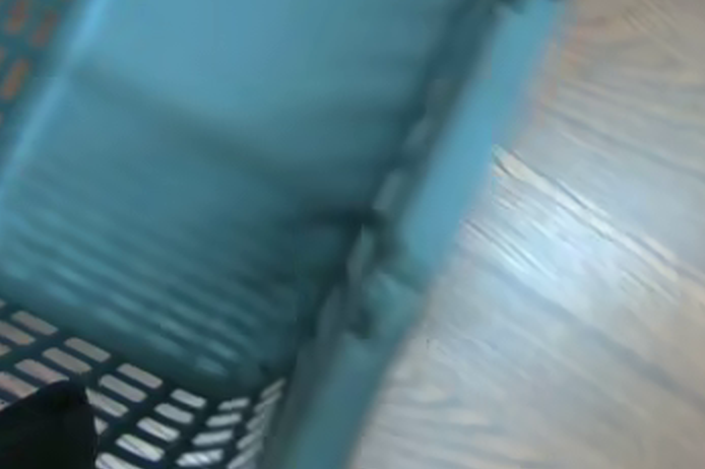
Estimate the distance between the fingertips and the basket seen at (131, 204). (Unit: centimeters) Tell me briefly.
Distance from the fingertips to the basket: 38.6 cm.
